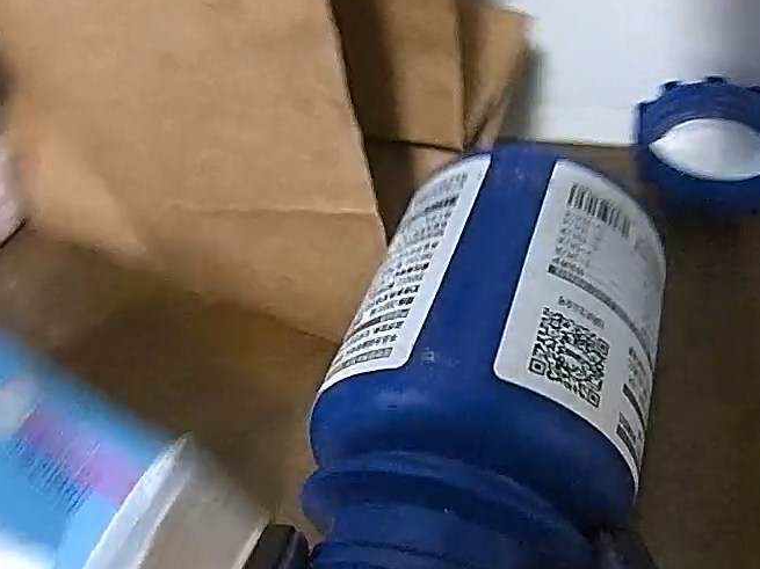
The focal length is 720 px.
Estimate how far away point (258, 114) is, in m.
0.152
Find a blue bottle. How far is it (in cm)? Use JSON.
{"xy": [477, 423], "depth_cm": 11.8}
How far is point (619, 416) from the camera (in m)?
0.127
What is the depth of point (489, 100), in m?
0.187
